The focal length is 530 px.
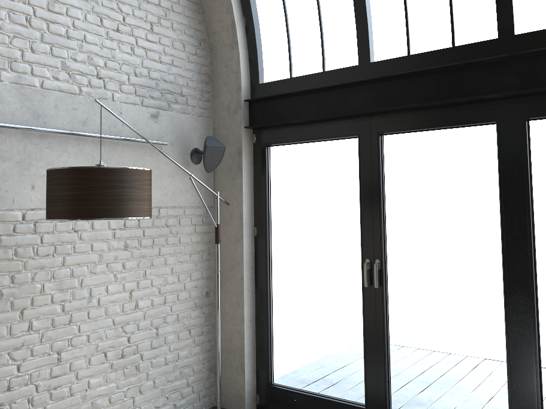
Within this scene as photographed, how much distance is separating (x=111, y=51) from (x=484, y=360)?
16.2 feet

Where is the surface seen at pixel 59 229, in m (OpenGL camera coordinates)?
(-1.41, -0.16, -3.55)

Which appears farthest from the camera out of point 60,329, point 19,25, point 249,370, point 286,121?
point 249,370

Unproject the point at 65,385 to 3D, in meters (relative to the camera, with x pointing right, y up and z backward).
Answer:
(-1.37, -1.19, -3.60)

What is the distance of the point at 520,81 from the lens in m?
3.26

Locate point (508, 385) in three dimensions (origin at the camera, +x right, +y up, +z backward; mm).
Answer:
(1477, -1135, -3386)

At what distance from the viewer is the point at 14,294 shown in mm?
3316

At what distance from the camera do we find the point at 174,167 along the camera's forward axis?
436cm

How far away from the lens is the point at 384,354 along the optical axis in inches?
154

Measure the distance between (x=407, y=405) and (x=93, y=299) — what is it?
2.76 m

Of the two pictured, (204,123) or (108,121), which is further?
(204,123)

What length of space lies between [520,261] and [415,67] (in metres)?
1.48

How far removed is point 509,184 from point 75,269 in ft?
9.56

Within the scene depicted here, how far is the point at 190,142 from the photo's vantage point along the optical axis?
4500 millimetres

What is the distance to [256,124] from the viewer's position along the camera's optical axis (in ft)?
14.9

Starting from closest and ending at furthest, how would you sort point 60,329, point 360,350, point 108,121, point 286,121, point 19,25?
point 19,25
point 60,329
point 108,121
point 286,121
point 360,350

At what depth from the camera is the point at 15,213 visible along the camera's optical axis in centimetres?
332

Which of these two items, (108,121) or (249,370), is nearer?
(108,121)

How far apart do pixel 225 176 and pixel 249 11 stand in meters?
1.45

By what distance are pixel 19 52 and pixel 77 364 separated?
82.1 inches

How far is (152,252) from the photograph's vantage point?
4.17 metres

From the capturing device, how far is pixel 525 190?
10.8 ft

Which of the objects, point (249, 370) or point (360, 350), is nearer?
point (249, 370)
